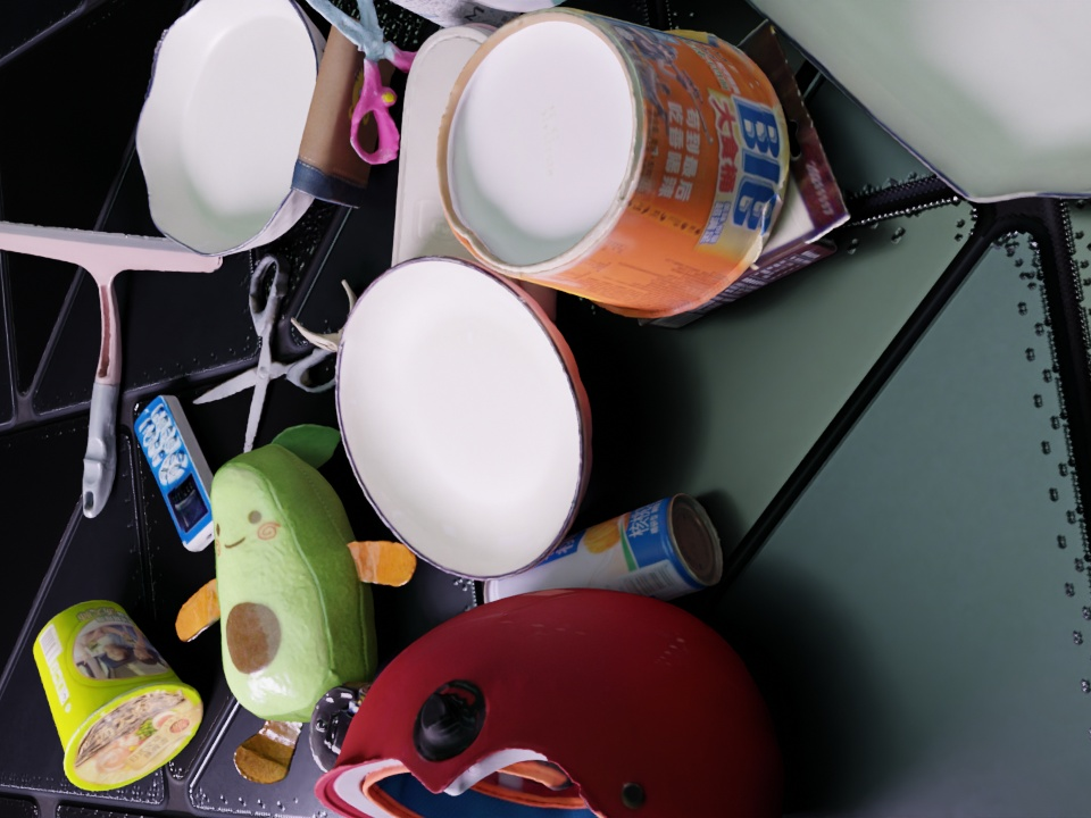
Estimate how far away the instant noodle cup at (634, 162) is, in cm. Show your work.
Opposite edges: (437, 157), (790, 157)
Physical size ≈ 17.4 cm
Apparent size = 790 − 437 = 353 px
Focal length ≈ 1040 px
Depth = focal length × physical size ÷ apparent size = 1040 × 17.4 ÷ 353 = 51.3 cm
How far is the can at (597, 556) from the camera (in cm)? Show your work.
Opposite edges: (484, 601), (713, 524)
Physical size ≈ 13.9 cm
Apparent size = √((713 − 484)² + (601 − 524)²) = 242 px
Depth = focal length × physical size ÷ apparent size = 1040 × 13.9 ÷ 242 = 59.7 cm
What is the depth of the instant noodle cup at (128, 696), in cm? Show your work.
Opposite edges: (88, 600), (136, 782)
Physical size ≈ 15.3 cm
Apparent size = √((136 − 88)² + (782 − 600)²) = 188 px
Depth = focal length × physical size ÷ apparent size = 1040 × 15.3 ÷ 188 = 84.6 cm
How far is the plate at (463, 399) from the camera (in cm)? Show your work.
Opposite edges: (463, 260), (463, 578)
Physical size ≈ 18.7 cm
Apparent size = 578 − 260 = 318 px
Depth = focal length × physical size ÷ apparent size = 1040 × 18.7 ÷ 318 = 61.2 cm
